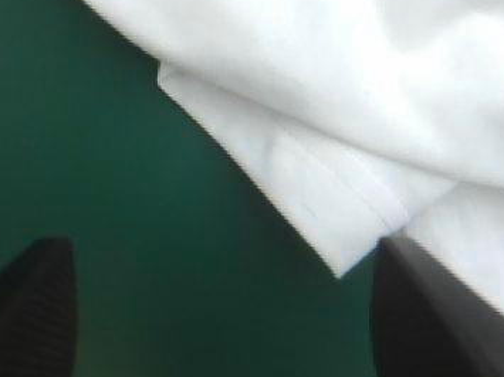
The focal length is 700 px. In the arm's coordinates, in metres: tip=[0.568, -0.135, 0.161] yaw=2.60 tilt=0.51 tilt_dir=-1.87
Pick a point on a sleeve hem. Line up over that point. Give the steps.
Sleeve hem: at (341, 207)
Where the gripper would land: (263, 251)
Error right in the image ≈ 0.020 m
Error up in the image ≈ 0.011 m
Image right, in the arm's axes = (cos(yaw), sin(yaw)) = (cos(2.60), sin(2.60)) = (-0.857, 0.516)
Image up, in the arm's axes = (-sin(yaw), cos(yaw)) = (-0.516, -0.857)
Move = error right × image right + error up × image up = 0.020 × (-0.857, 0.516) + 0.011 × (-0.516, -0.857) = (-0.023, 0.001) m
Goal = tip + move = (0.568, -0.135) + (-0.023, 0.001) = (0.545, -0.134) m
Distance to move = √((-0.023)² + 0.001²) = 0.023 m
Already lined up (within 0.02 m)? 0.023 ≥ 0.02, so no
